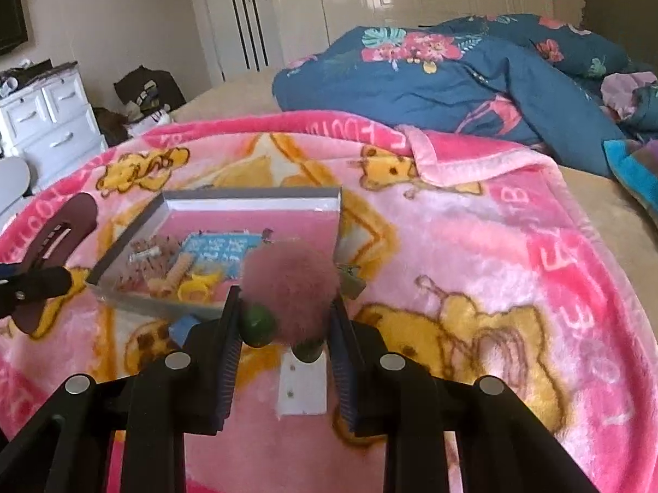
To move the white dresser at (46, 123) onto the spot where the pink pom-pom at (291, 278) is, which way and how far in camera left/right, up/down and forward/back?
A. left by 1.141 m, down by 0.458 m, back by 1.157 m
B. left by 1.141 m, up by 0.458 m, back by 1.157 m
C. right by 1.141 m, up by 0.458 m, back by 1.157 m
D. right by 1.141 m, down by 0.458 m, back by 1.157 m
D. right by 1.141 m, down by 0.458 m, back by 1.157 m
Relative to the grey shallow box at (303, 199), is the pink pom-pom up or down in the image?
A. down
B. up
A. down
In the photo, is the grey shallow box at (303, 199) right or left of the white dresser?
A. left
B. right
B. right
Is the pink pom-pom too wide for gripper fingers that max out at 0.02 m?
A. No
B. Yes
B. Yes
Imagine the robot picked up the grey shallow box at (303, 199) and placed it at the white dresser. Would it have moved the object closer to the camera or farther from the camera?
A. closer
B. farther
B. farther
